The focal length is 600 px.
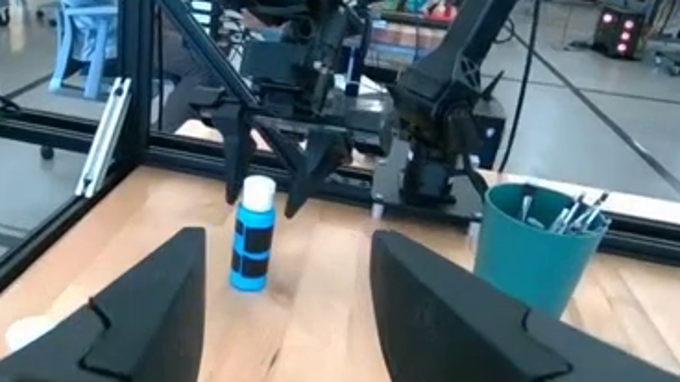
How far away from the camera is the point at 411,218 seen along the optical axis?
0.707m

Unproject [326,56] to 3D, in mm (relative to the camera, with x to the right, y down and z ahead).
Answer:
(-13, -116, 515)

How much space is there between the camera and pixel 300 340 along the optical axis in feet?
1.581

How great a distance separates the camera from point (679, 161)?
3789mm

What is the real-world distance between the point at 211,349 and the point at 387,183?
1.108 feet

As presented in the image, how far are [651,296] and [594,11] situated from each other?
5.723 metres

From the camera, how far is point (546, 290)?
475 mm

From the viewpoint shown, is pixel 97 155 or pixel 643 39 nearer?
pixel 97 155

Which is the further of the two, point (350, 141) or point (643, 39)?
point (643, 39)

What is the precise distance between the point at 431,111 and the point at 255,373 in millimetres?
342

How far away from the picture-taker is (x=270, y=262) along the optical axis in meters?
0.576

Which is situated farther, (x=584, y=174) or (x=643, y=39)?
(x=643, y=39)

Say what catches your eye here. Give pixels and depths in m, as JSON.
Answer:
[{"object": "table", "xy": [279, 379], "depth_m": 0.440}]

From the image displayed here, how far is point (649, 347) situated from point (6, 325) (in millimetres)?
527

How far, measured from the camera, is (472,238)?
0.688 m

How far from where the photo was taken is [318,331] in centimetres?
49.8

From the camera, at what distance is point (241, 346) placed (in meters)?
0.464

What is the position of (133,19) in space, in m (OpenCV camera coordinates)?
(-0.235, -0.197, 0.650)
